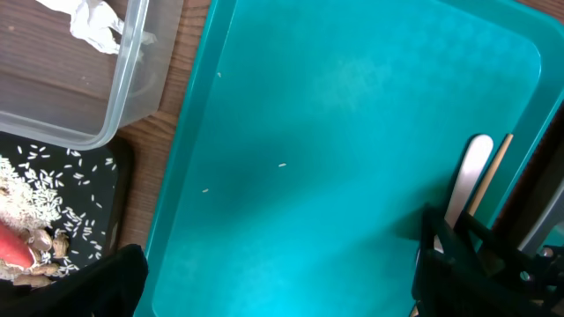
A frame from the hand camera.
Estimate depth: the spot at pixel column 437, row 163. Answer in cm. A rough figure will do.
The depth is 27 cm.

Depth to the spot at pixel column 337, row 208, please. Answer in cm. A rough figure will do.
It's about 27 cm away.

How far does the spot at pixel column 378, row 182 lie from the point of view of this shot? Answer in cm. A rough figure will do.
I'd say 27 cm.

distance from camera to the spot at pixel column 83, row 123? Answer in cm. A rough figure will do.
Around 25 cm.

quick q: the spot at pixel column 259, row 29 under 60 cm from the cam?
Yes.

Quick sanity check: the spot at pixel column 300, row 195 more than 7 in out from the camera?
Yes.

